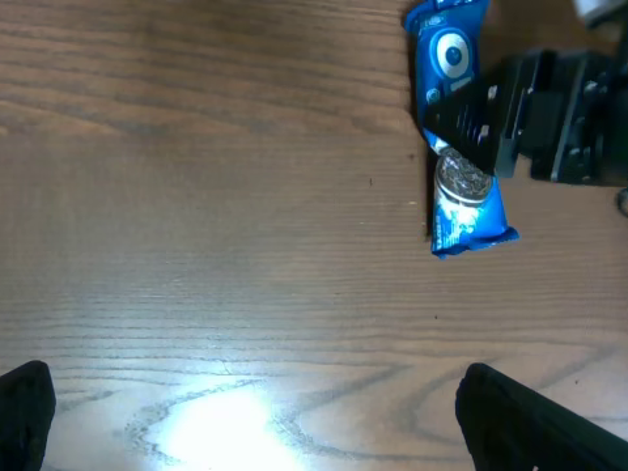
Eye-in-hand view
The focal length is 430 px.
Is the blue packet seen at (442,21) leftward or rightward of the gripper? Confirmed: right.
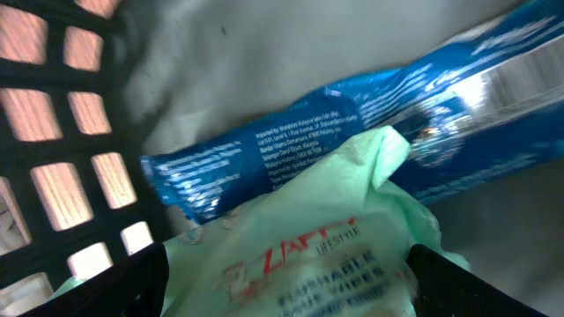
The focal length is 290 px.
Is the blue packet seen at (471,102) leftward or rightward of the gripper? Confirmed: right.
